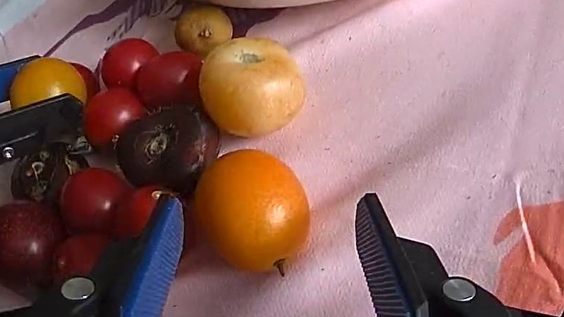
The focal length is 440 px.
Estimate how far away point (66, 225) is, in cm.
15.4
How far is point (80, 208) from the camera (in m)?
0.15
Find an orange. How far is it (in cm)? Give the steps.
Pixel: (252, 209)
Edges: (205, 171), (301, 250)
Size in pixels = sqrt((301 - 205)^2 + (250 - 171)^2) = 124 px
Real size ≈ 3.9 cm
Distance from the camera = focal length * real size / size in pixels = 440 * 3.9 / 124 = 13.8 cm
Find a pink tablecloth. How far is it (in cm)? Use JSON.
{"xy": [556, 35], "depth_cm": 17.0}
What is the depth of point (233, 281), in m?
0.14
